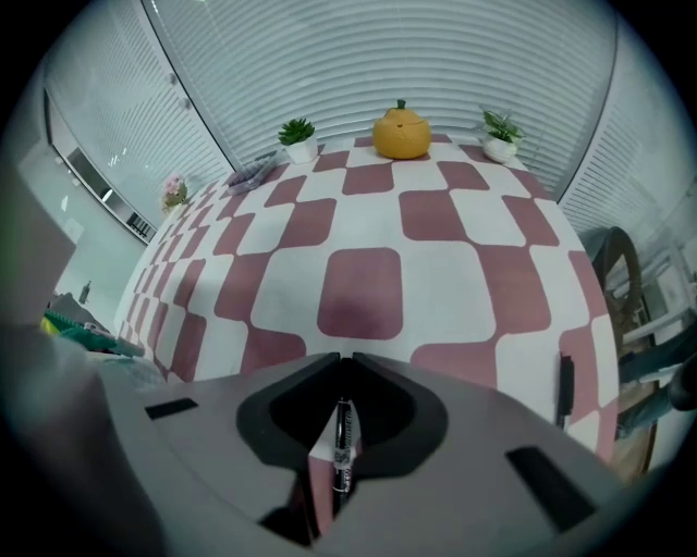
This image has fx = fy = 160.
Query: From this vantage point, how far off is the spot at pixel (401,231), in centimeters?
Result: Around 15.5cm.
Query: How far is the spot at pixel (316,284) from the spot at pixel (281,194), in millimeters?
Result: Around 191mm.
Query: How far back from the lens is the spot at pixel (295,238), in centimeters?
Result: Around 18.1cm.
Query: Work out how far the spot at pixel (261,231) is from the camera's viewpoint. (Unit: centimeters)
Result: Around 20.5cm.
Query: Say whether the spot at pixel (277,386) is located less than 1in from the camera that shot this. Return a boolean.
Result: False
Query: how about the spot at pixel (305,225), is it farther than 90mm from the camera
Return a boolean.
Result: True
